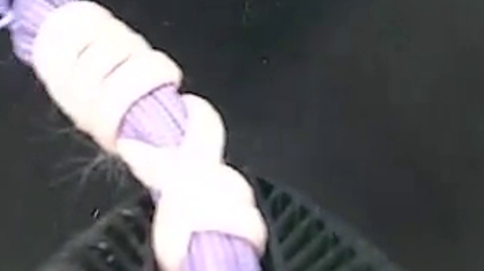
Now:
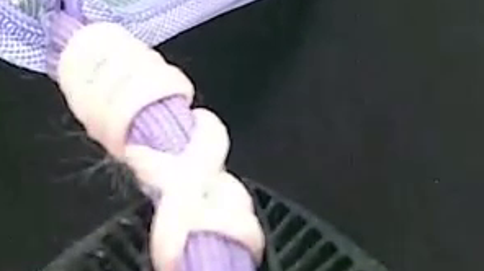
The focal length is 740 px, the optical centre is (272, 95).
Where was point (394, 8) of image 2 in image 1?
out of view
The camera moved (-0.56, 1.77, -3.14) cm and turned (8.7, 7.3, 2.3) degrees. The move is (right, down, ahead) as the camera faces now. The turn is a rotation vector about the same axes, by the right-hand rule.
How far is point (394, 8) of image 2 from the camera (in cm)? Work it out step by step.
Match in image 1: out of view, so can't triangulate
Estimated depth ~ 38.5 cm
